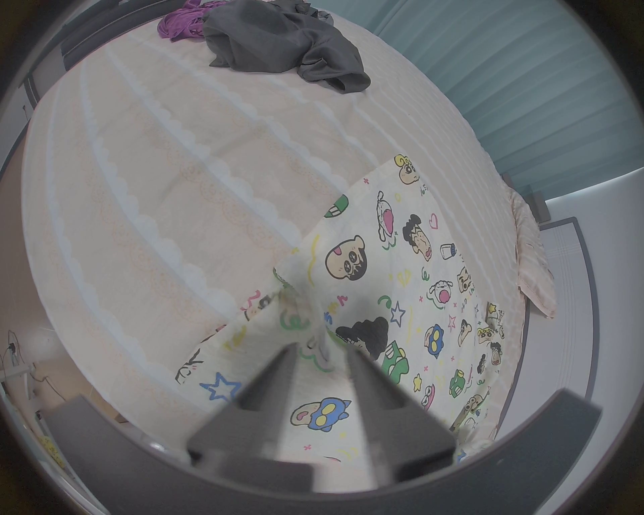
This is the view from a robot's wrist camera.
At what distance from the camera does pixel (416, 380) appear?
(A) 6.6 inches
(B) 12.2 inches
A
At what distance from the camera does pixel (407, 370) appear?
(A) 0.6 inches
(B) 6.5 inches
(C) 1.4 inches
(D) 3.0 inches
B
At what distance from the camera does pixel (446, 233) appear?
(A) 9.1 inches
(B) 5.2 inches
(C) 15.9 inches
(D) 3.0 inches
A
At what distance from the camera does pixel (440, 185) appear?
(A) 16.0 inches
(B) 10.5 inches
B
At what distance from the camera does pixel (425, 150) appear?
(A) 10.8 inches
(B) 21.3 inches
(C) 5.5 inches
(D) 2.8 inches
A
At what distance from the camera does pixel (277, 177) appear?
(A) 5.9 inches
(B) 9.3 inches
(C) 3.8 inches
A
